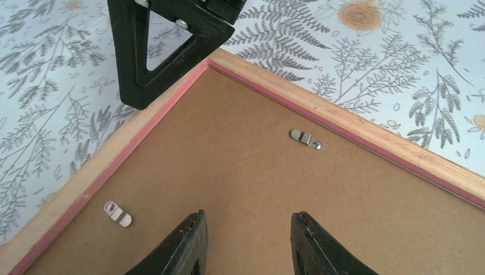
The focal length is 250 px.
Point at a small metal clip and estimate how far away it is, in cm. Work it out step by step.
Pixel: (302, 137)
Edge pixels: (291, 131), (321, 145)
Apparent size = √((321 - 291)² + (145 - 131)²) = 33 px
Physical size ≈ 2.3 cm
Depth = focal length · physical size / apparent size = 250 · 2.3 / 33 = 17.4 cm
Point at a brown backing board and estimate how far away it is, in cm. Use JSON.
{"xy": [219, 162], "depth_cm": 17.3}
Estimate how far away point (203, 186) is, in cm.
16.7
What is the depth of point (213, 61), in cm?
20.3
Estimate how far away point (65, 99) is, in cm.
21.6
